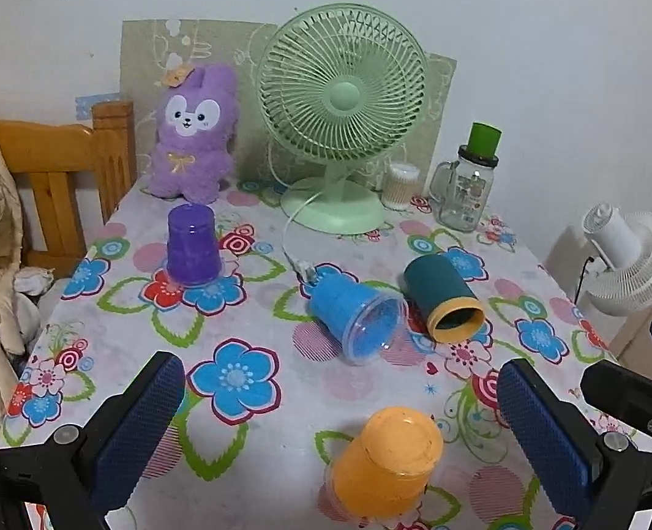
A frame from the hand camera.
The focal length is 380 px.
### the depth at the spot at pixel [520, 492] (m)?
0.255

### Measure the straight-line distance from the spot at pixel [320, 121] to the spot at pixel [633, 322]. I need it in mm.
1394

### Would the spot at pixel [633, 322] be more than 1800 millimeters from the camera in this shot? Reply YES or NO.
NO

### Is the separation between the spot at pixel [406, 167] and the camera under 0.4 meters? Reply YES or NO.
NO

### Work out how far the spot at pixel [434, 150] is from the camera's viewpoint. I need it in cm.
69.6

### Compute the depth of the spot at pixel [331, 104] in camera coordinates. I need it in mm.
415

